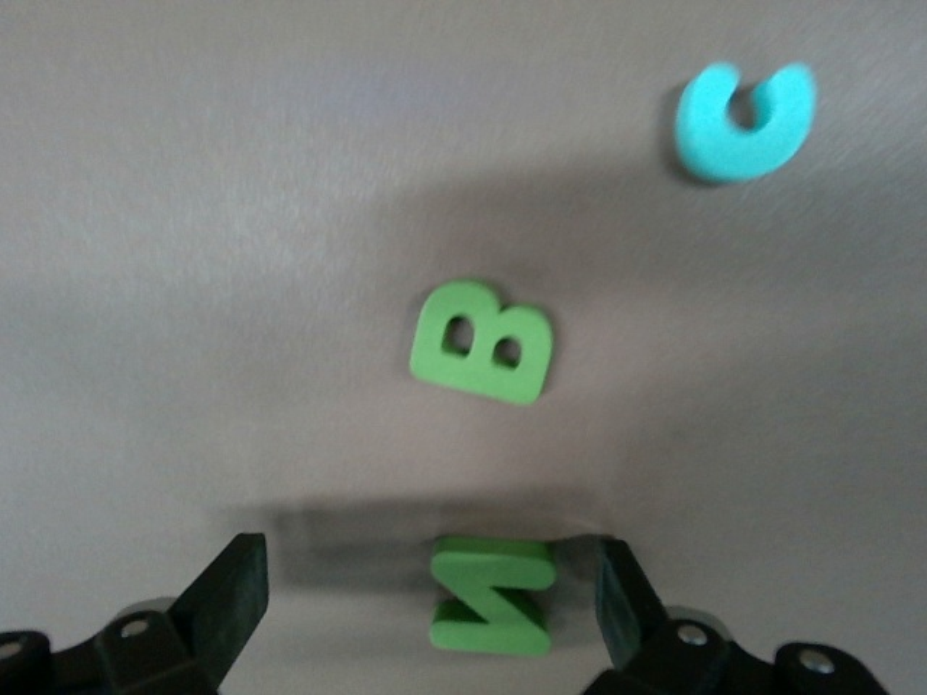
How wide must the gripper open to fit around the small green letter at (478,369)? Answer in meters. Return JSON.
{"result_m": 0.031}
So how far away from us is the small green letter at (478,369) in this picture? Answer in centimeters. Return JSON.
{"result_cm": 12.9}
